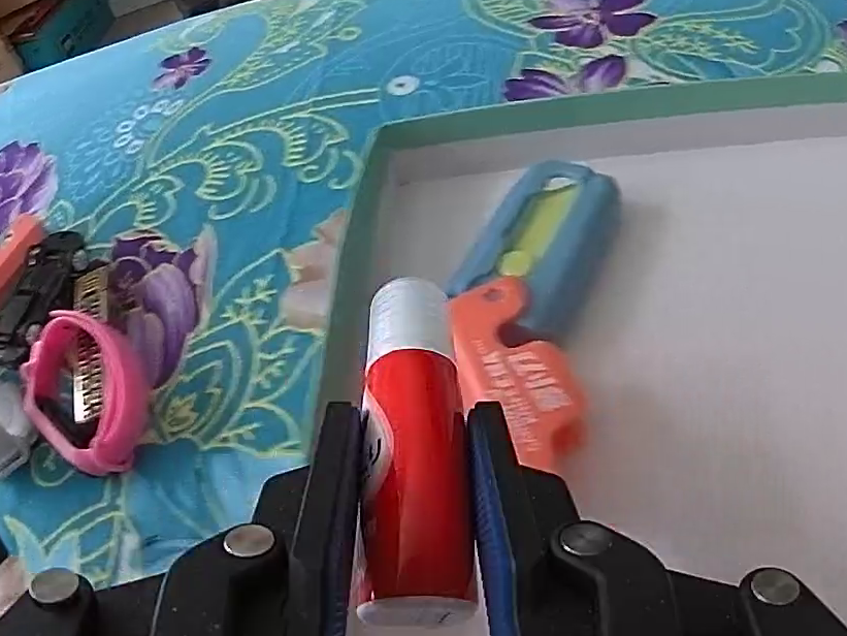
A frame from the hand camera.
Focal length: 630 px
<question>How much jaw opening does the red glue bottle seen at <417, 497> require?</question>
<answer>1.8 centimeters or so.</answer>
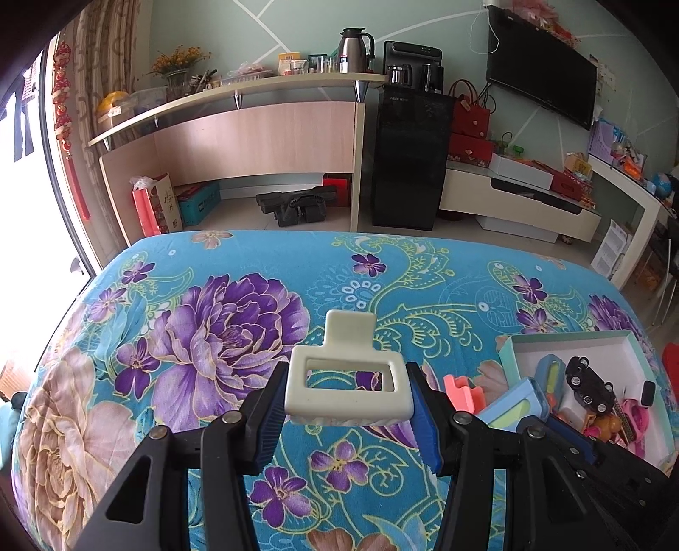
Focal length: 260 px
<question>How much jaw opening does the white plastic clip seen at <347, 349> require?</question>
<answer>4.9 centimeters or so.</answer>
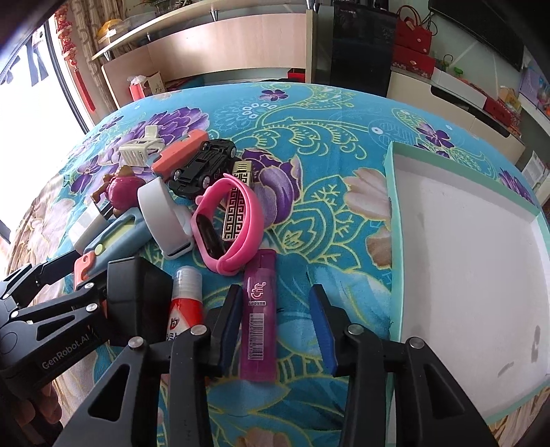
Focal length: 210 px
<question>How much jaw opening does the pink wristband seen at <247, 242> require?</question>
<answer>4.9 centimeters or so.</answer>
